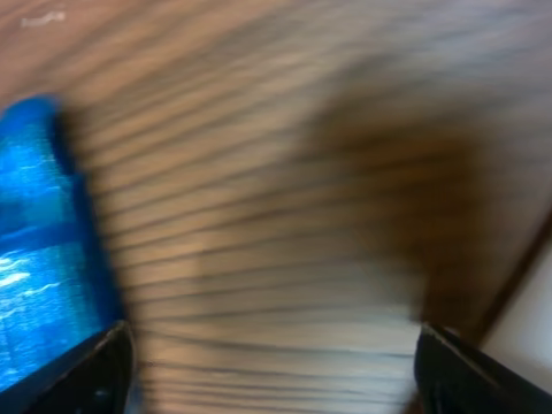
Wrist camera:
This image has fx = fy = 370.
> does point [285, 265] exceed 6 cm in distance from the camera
Yep.
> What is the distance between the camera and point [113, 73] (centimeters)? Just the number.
12
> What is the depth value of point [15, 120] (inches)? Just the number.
5
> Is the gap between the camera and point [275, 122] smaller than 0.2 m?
Yep.
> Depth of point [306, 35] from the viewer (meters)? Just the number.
0.10
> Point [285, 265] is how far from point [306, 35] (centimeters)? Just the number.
7
